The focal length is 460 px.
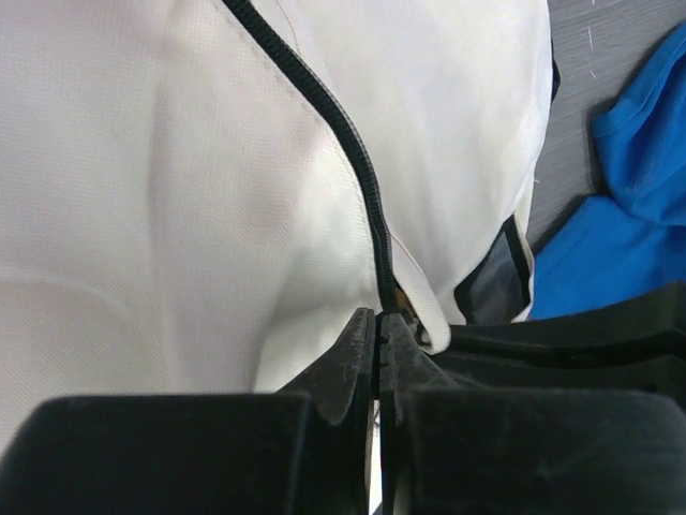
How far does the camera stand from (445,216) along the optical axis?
218mm

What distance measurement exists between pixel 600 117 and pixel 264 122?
294 millimetres

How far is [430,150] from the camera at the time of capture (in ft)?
0.68

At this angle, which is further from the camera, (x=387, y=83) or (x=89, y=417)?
(x=387, y=83)

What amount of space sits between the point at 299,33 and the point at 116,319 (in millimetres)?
130

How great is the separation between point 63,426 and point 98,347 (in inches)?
6.80

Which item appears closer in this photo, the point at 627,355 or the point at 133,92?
the point at 627,355

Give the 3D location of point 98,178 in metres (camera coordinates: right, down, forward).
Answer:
(-0.088, -0.028, 0.174)

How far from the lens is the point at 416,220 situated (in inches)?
8.25

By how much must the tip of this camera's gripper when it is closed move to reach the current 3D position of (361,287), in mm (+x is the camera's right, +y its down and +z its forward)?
(-3, -8, 26)

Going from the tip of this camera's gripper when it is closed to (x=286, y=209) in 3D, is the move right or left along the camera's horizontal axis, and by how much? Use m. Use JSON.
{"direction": "left", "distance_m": 0.031}

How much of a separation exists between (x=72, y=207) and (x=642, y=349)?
0.662 feet

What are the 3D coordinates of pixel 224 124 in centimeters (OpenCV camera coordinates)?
(-4.2, -4.7, 16.9)

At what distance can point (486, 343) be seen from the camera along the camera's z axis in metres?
0.18

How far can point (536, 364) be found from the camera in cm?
16.6

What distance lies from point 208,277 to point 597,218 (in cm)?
32.5

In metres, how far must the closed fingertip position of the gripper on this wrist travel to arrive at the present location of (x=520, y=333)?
0.07

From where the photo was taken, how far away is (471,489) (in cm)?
2.9

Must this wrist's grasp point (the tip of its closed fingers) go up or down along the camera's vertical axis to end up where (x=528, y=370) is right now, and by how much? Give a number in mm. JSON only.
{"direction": "down", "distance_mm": 23}

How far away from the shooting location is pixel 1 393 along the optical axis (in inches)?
6.98

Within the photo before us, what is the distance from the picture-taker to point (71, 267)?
0.18 metres

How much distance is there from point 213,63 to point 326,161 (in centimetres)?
5.1

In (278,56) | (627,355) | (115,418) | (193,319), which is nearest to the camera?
(115,418)

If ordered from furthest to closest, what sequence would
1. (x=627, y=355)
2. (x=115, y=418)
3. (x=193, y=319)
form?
(x=193, y=319), (x=627, y=355), (x=115, y=418)

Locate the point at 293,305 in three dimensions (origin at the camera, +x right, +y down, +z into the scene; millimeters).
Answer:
(-19, 18, 182)

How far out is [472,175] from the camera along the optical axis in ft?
0.73

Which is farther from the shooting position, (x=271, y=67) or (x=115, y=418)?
(x=271, y=67)
